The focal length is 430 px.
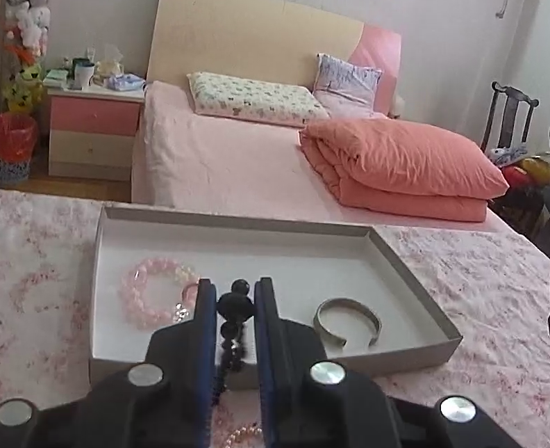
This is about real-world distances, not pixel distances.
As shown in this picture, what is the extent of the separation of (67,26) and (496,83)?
256.7 centimetres

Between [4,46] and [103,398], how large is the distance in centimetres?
217.7

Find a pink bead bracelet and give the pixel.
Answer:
[153,291]

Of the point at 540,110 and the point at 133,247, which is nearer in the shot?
the point at 133,247

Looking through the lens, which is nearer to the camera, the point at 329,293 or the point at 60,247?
the point at 60,247

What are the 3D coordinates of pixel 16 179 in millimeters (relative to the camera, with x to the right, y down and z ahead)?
(-1209, -189, 1733)

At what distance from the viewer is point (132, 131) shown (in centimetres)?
190.0

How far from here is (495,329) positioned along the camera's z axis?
45.0cm

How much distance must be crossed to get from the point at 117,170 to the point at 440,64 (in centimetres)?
221.0

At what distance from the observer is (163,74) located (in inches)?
81.54

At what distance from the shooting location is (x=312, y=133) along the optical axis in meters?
1.669

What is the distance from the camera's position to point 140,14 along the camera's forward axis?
1.946 metres

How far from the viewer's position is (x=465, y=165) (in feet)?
4.697

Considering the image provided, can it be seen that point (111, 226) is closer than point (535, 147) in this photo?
Yes

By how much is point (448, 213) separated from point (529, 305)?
1002 millimetres

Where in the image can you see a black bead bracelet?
(235,305)

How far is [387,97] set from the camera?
248.0cm

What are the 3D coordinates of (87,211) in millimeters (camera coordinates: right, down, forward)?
(-215, -12, 457)

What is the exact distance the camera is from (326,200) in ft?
4.609
